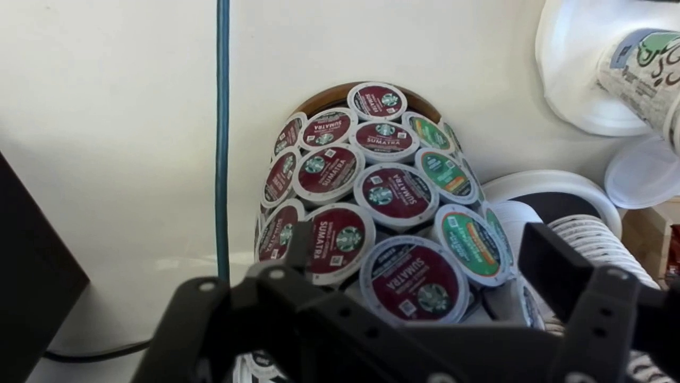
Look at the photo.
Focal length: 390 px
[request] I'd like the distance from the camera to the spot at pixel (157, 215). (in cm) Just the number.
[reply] 46.1
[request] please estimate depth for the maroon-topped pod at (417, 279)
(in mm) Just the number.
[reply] 185
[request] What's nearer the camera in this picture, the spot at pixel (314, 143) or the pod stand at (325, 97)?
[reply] spot at pixel (314, 143)
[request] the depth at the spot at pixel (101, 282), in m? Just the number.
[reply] 0.527
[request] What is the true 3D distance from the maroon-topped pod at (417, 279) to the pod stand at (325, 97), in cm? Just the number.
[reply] 22.6
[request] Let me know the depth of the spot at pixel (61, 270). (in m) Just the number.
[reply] 0.481
